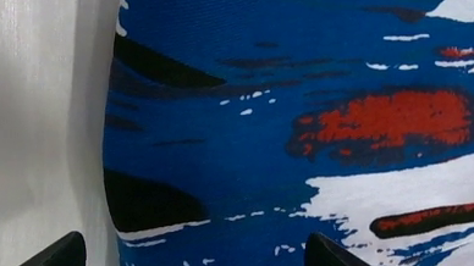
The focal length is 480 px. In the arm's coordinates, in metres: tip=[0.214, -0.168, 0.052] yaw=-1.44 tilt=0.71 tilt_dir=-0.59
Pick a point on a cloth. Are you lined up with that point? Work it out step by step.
Cloth: pixel (356, 68)
Where the gripper would land if it went straight down: (174, 233)
Gap right in the picture ≈ 0.084 m
Gap up in the picture ≈ 0.048 m
Picture right, in the arm's axes = (cos(yaw), sin(yaw)) = (cos(-1.44), sin(-1.44)) = (0.130, -0.991)
Picture up, in the arm's axes = (-sin(yaw), cos(yaw)) = (0.991, 0.130)
Move = gap right * picture right + gap up * picture up = 0.084 * (0.130, -0.991) + 0.048 * (0.991, 0.130) = (0.058, -0.077) m
New position = tip + move = (0.214, -0.168) + (0.058, -0.077) = (0.272, -0.245) m
Length of the move = sqrt(0.058^2 + (-0.077)^2) = 0.096 m
Lined up (within 0.02 m)? 0.096 >= 0.02, so no
